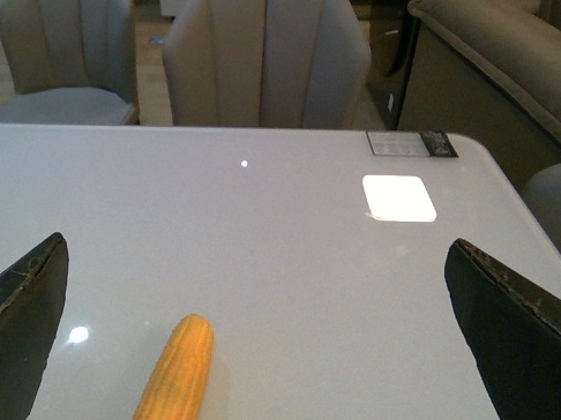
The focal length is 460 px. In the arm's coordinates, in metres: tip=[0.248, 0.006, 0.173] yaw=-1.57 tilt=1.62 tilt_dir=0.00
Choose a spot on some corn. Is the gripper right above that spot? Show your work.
Corn: pixel (176, 370)
Going straight down, the gripper lands: below the picture
Offset right in the picture ≈ -0.051 m
Offset up in the picture ≈ 0.169 m
Picture right, in the arm's axes = (cos(yaw), sin(yaw)) = (cos(-1.57), sin(-1.57)) = (0.001, -1.000)
Picture up, in the arm's axes = (-sin(yaw), cos(yaw)) = (1.000, 0.001)
Move = offset right × picture right + offset up × picture up = -0.051 × (0.001, -1.000) + 0.169 × (1.000, 0.001) = (0.169, 0.051) m
Goal = tip + move = (0.248, 0.006) + (0.169, 0.051) = (0.417, 0.057) m
Distance to move = √(0.169² + 0.051²) = 0.177 m
Lined up (within 0.02 m)? 0.177 ≥ 0.02, so no
